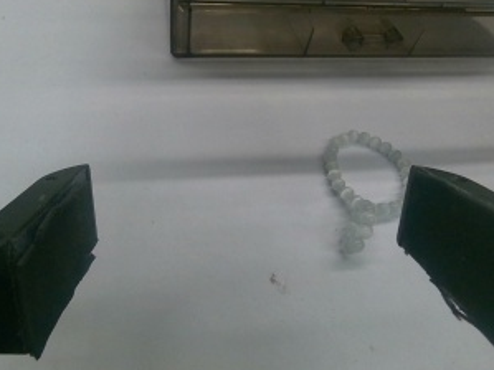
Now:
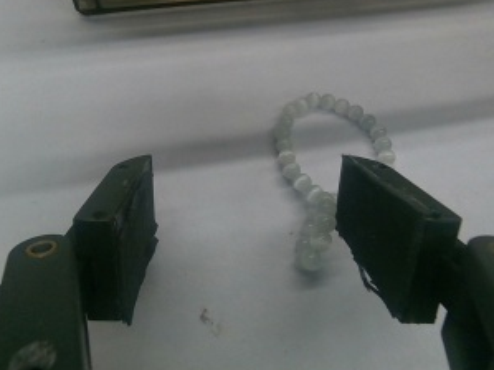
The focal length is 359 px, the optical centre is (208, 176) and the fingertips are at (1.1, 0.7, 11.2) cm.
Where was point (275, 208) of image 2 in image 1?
[324, 211]
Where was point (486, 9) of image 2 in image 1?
[492, 80]
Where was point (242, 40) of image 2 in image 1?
[296, 87]
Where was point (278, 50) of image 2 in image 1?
[325, 96]
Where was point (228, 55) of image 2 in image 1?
[286, 97]
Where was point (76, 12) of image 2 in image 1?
[170, 54]
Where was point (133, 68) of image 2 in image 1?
[213, 100]
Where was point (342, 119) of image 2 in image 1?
[375, 152]
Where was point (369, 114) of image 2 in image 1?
[396, 150]
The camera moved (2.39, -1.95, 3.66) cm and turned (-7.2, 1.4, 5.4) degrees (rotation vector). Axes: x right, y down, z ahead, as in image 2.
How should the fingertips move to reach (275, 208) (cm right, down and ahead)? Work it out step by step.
Match in image 1: (324, 211)
Lens distortion: small
Corrected for the turn = (324, 211) rotated by (7.2, -1.4, -5.4) degrees = (315, 155)
Disparity in y = 155 − 208 = -53 px
Pixels from centre = 155 − 176 = -21 px
Depth = (focal length × move down − pixels from centre × move ahead) / disparity = (359 × (-1.95) − (-21) × 3.66) / (-53) = (-700.05 − (-76.86)) / (-53) = -623.19 / (-53) = 11.8 cm
Right of the camera = (x − centre x) × depth / focal length = (275 − 208) × 11.8 / 359 = 2.2 cm
Down from the camera = (y − centre y) × depth / focal length = (208 − 176) × 11.8 / 359 = 1.1 cm
From the fingertips = (right, down, depth) − fingertips = (2.2, 1.1, 11.8) − (1.1, 0.7, 11.2) = (1.1, 0.4, 0.6) cm
Between the fingers? yes
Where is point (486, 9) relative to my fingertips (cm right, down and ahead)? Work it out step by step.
Match in image 1: (492, 80)
Lens distortion: small
Corrected for the turn = (492, 80) rotated by (7.2, -1.4, -5.4) degrees = (478, 5)
Disparity in x = 478 − 486 = -8 px, too small to triangulate
Depth ≈ 18.6 cm
Right of the camera ≈ 14.6 cm
Down from the camera ≈ -8.8 cm
From the fingertips = (right, down, depth) − fingertips = (14.6, -8.8, 18.6) − (1.1, 0.7, 11.2) = (13.5, -9.5, 7.4) cm
Between the fingers? no
